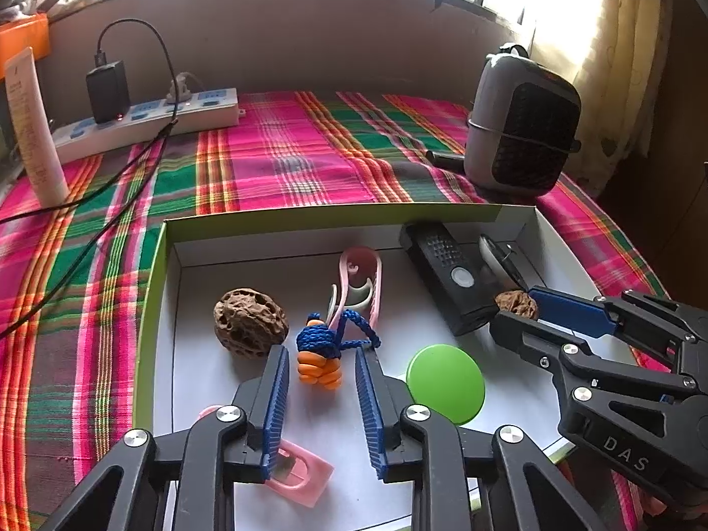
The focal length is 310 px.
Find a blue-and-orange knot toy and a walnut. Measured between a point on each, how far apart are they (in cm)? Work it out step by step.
Blue-and-orange knot toy: at (319, 345), depth: about 11.8 cm
Walnut: at (516, 301), depth: about 14.3 cm
Gap in the image plane: about 10.6 cm
Depth gap = 14.3 - 11.8 = 2.5 cm
Straight-line distance = sqrt(gap in the image plane^2 + depth gap^2) = sqrt(10.6^2 + 2.5^2) = 10.9 cm
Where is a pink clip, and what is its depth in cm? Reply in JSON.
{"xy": [305, 481], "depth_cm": 8.5}
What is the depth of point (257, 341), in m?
0.120
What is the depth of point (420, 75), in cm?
48.2
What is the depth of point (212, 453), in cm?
6.0
